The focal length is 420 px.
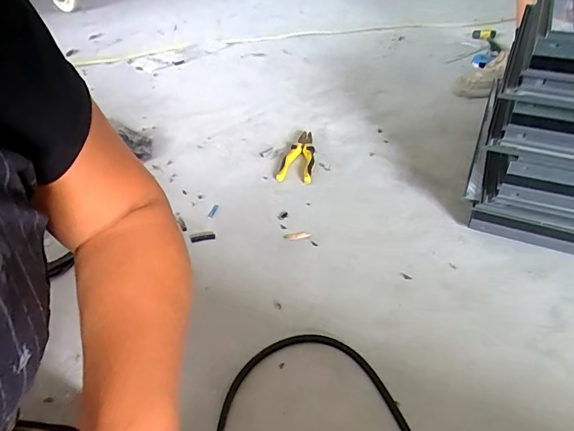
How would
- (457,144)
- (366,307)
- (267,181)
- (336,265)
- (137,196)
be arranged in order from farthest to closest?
(457,144) > (267,181) > (336,265) > (366,307) > (137,196)

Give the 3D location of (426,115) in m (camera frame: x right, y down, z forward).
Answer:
(0.340, -0.242, 1.012)

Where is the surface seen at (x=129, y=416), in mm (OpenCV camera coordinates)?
(-70, 90, 186)

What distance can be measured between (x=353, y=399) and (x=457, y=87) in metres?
0.906

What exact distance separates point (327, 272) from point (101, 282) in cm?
42.3

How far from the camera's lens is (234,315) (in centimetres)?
57.6

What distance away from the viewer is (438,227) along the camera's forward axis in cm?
70.6

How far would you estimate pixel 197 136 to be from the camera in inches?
37.85

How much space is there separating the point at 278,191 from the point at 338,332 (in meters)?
0.336

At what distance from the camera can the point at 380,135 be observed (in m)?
0.965

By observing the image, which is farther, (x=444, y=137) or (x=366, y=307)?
(x=444, y=137)

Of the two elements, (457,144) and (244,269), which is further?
(457,144)

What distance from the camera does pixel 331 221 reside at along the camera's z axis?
722mm

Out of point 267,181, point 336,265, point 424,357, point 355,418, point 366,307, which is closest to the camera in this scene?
point 355,418

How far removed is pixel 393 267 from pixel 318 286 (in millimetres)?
123

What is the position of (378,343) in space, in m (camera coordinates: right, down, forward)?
(0.118, 0.164, 0.537)

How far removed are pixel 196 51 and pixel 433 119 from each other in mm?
874

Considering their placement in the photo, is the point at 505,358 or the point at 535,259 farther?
the point at 535,259

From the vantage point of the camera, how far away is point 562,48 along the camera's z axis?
51.0cm

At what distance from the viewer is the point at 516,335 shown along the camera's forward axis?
53.4cm

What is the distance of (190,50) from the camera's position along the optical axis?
4.780 ft

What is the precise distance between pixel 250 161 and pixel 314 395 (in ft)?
1.774

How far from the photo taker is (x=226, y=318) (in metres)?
0.573
